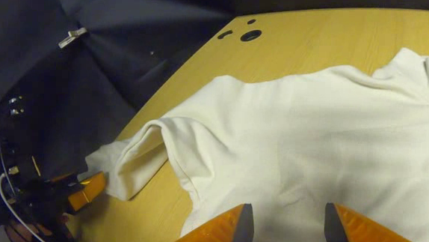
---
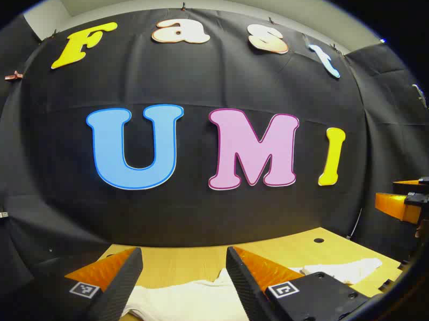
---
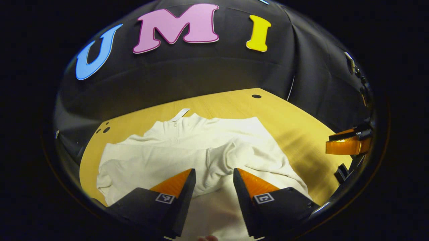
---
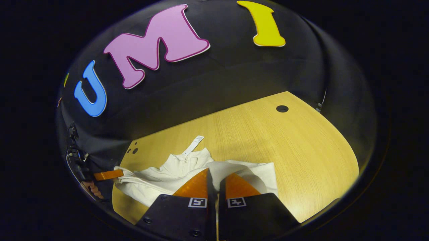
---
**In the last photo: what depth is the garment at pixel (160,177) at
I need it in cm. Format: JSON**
{"value_cm": 31.3}

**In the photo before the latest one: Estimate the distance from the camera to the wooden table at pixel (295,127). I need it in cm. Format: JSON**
{"value_cm": 32.8}

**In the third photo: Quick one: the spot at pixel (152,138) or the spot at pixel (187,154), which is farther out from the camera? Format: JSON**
{"value": "spot at pixel (152,138)"}

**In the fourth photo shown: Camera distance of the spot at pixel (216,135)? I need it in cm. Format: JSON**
{"value_cm": 42.4}

